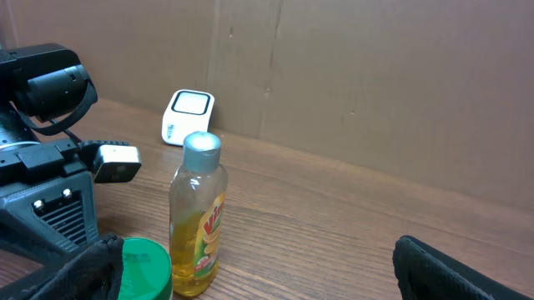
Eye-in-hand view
Which one is closer up, the yellow bottle or the white barcode scanner? The yellow bottle.
Jaw opening for the white barcode scanner (mm)? Roughly 90 millimeters.
